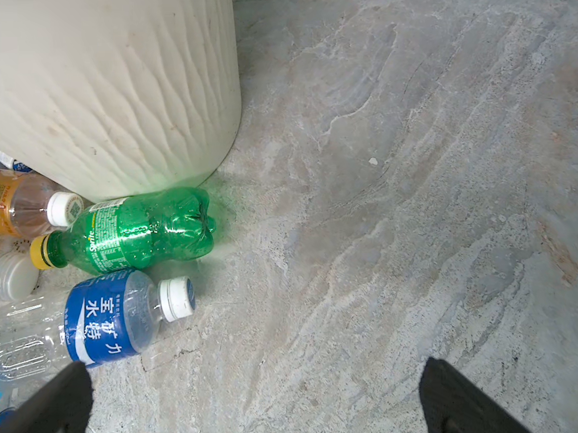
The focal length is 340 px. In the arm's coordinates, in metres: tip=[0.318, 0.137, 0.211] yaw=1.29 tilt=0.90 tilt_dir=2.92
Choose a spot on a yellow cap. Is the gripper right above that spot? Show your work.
Yellow cap: pixel (39, 245)
Going straight down, the gripper lands at: (271, 363)
Error right in the image ≈ -0.203 m
Error up in the image ≈ 0.090 m
Image right, in the arm's axes = (cos(yaw), sin(yaw)) = (cos(1.29), sin(1.29)) = (0.277, 0.961)
Image up, in the arm's axes = (-sin(yaw), cos(yaw)) = (-0.961, 0.277)
Move = error right × image right + error up × image up = -0.203 × (0.277, 0.961) + 0.090 × (-0.961, 0.277) = (-0.143, -0.170) m
Goal = tip + move = (0.318, 0.137) + (-0.143, -0.170) = (0.175, -0.033) m
Distance to move = √((-0.143)² + (-0.170)²) = 0.222 m
Lined up (within 0.02 m)? 0.222 ≥ 0.02, so no
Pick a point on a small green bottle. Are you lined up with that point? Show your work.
Small green bottle: pixel (142, 230)
Going straight down, the gripper lands at: (271, 363)
Error right in the image ≈ -0.100 m
Error up in the image ≈ 0.092 m
Image right, in the arm's axes = (cos(yaw), sin(yaw)) = (cos(1.29), sin(1.29)) = (0.277, 0.961)
Image up, in the arm's axes = (-sin(yaw), cos(yaw)) = (-0.961, 0.277)
Move = error right × image right + error up × image up = -0.100 × (0.277, 0.961) + 0.092 × (-0.961, 0.277) = (-0.116, -0.071) m
Goal = tip + move = (0.318, 0.137) + (-0.116, -0.071) = (0.202, 0.066) m
Distance to move = √((-0.116)² + (-0.071)²) = 0.136 m
Lined up (within 0.02 m)? 0.136 ≥ 0.02, so no
